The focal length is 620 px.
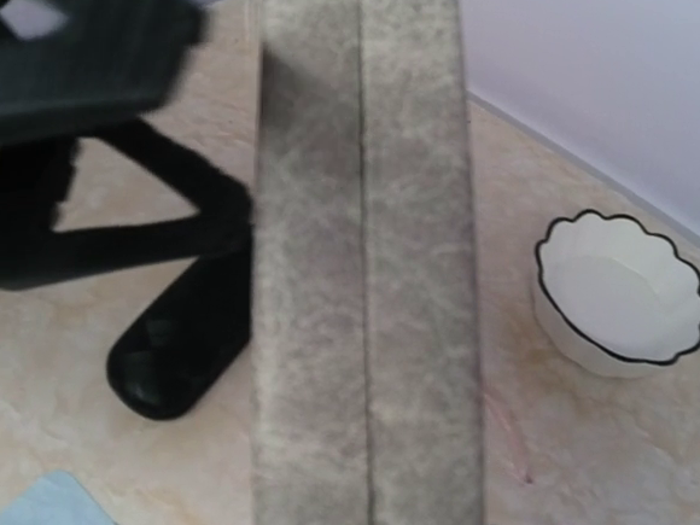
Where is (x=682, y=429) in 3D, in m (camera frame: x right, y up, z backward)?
(0.240, -0.121, -0.405)

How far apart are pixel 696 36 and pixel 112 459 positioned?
1.805 ft

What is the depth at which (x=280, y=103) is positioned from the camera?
9.0 centimetres

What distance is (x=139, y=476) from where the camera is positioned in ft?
1.143

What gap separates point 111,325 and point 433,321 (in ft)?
1.232

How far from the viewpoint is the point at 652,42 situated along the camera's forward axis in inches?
19.46

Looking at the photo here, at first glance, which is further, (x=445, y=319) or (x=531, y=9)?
(x=531, y=9)

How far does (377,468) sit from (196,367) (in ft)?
1.023

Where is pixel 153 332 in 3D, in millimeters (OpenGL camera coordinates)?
(-124, -44, -379)

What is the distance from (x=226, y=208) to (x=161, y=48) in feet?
0.324

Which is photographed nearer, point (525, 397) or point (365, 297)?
point (365, 297)

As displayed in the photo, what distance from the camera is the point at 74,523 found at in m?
0.325

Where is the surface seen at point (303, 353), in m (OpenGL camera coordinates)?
(-0.006, -0.012, -0.083)

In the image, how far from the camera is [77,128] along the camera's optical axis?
65mm

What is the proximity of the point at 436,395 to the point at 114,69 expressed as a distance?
5.7 centimetres

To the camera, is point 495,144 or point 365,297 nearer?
point 365,297

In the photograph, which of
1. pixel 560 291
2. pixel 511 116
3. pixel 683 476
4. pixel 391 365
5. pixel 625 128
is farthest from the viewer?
pixel 511 116

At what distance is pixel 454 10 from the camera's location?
0.094 m

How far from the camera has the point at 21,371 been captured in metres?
0.381

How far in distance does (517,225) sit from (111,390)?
346 mm

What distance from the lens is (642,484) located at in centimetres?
37.6

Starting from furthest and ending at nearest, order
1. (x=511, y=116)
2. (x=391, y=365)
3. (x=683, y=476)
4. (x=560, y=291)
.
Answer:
(x=511, y=116) > (x=560, y=291) > (x=683, y=476) > (x=391, y=365)

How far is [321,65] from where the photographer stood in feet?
0.299
